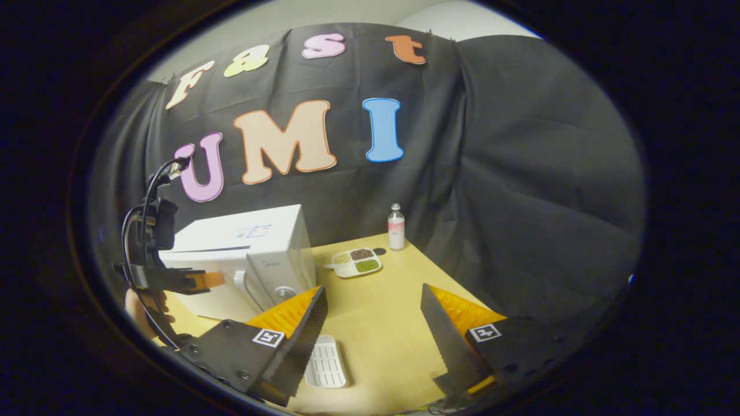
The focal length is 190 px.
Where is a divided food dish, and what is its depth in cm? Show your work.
Location: (356, 262)
Endpoints: (329, 268), (379, 258)
Apparent span = √((379 - 329)² + (268 - 258)²) = 51 px
True span ≈ 17.1 cm
Depth = focal length · true span / apparent span = 190 · 17.1 / 51 = 63.7 cm
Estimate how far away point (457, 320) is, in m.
0.082
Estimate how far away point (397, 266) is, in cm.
56.8
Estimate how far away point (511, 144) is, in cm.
53.1
